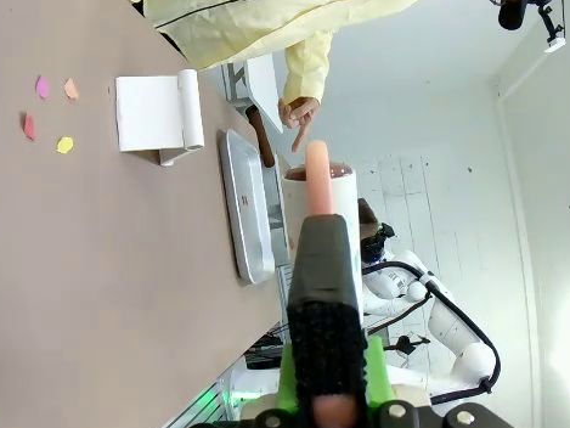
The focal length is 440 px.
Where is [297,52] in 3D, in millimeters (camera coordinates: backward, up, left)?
(-1006, 387, -24)

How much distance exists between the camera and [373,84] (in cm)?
384.8

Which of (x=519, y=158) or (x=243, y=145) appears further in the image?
(x=519, y=158)

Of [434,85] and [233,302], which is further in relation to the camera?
[434,85]

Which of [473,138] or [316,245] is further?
[473,138]

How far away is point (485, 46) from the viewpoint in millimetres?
3123

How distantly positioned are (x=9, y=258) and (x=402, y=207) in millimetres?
3689

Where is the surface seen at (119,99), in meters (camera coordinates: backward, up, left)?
(-0.535, 0.152, 0.216)

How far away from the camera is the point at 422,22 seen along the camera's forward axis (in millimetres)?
2886

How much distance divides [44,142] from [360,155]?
3.660 metres

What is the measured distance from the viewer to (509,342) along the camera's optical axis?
11.355ft

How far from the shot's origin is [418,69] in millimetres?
3568

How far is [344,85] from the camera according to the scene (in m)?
3.872

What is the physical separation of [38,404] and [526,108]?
3693mm

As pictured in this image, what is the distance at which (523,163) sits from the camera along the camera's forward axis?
3.351 metres

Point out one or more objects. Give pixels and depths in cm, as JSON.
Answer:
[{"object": "black brush", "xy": [325, 293], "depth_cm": 10.9}]

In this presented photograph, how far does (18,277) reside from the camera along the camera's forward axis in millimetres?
320

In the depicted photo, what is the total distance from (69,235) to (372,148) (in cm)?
367.2
